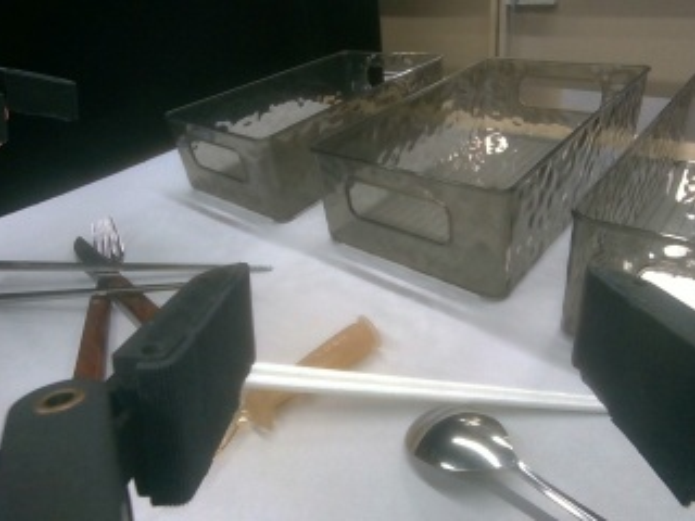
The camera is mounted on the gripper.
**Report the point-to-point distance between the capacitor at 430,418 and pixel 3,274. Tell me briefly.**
I can't see the capacitor here.

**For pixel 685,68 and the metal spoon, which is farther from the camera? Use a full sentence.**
Comparing how far pixel 685,68 and the metal spoon are from the camera, the farther is pixel 685,68.

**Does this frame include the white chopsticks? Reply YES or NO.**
YES.

